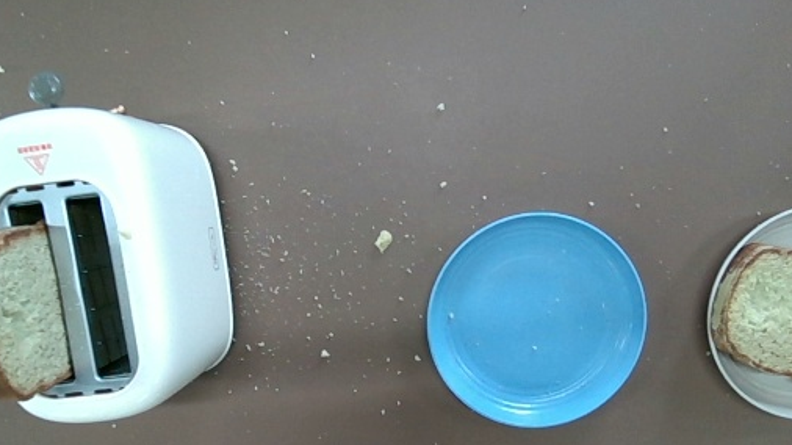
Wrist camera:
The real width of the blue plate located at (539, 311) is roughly 8 inches.
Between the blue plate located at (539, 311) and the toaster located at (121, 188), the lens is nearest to the toaster.
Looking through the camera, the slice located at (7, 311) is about 15 inches away.
